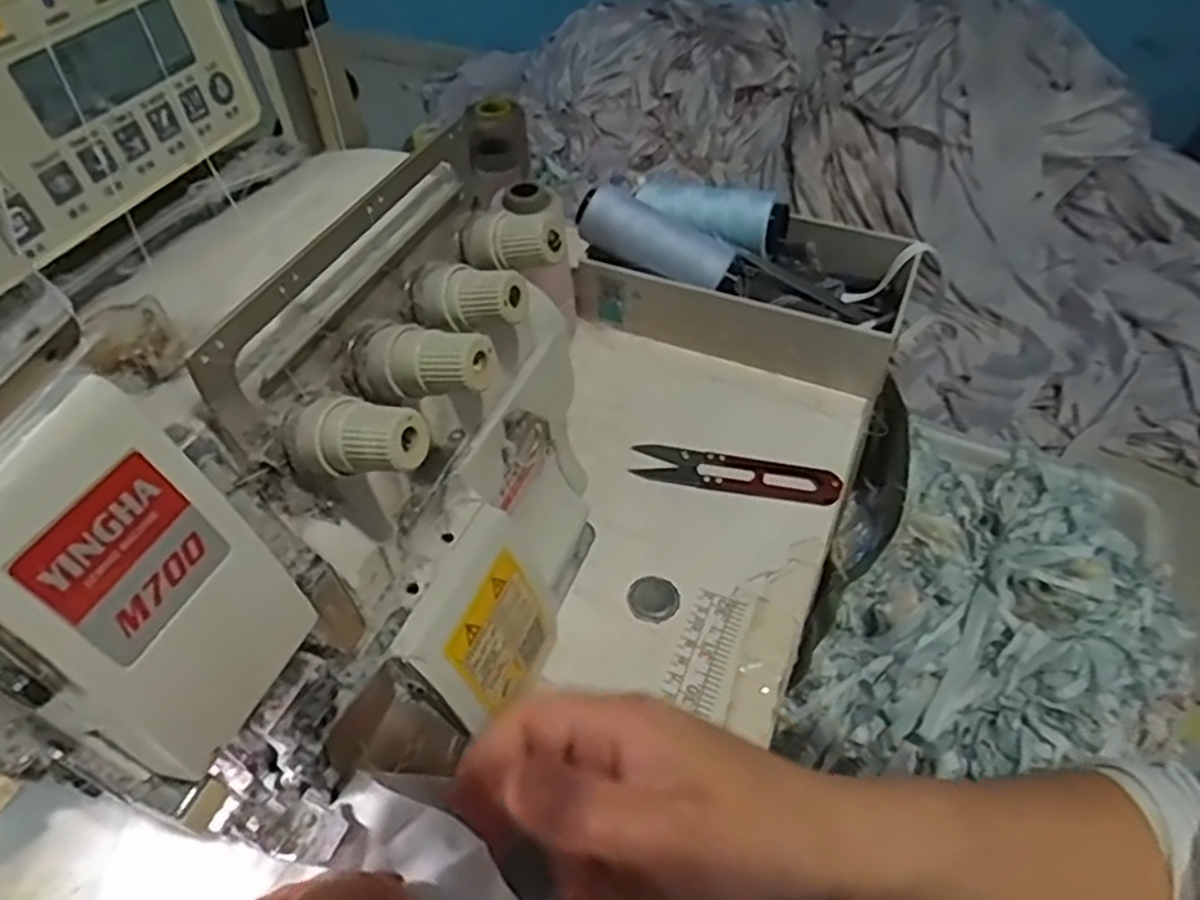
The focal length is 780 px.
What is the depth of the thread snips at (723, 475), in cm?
45.5
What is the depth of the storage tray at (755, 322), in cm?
54.0
